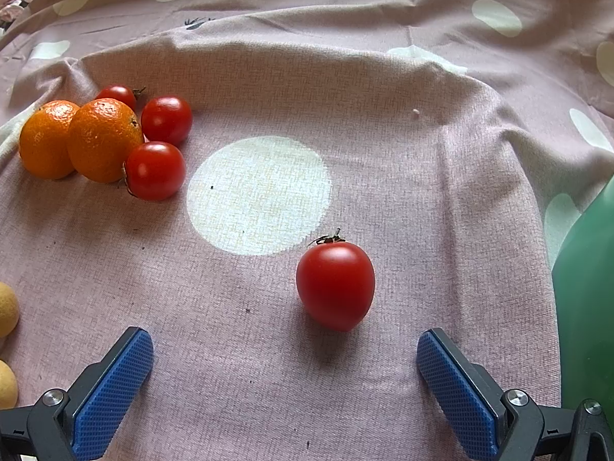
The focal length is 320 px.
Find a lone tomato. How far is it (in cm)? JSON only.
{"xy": [334, 285], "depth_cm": 9.9}
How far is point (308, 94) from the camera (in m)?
0.160
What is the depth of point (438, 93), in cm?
15.0
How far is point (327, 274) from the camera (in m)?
0.100
